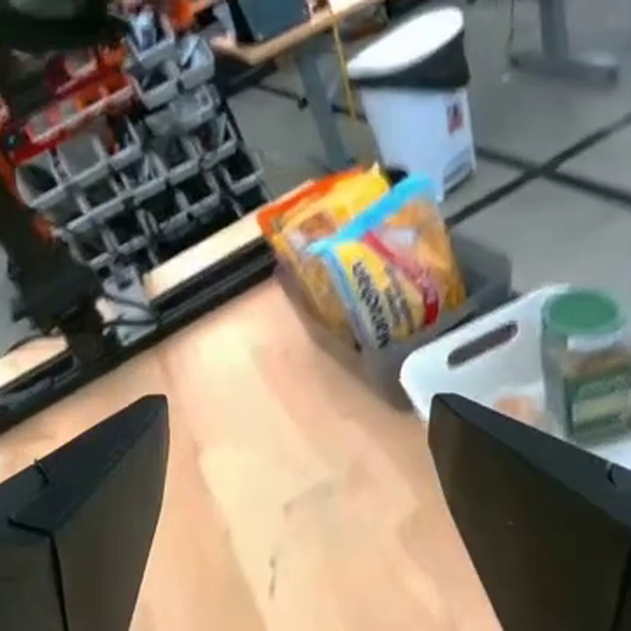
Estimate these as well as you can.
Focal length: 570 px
If you kept only the pixel columns with index below width / 2, would the lid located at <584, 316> still be visible? Format: JSON
Answer: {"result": "no"}
If the packet located at <389, 263> is towed to the right on screen, is it being pulled toward the lid? Format: JSON
Answer: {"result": "yes"}
Which gripper side, left or right, should face away from the packet located at <389, 263> for a sideways push, as the camera sees it? Format: JSON
Answer: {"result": "left"}
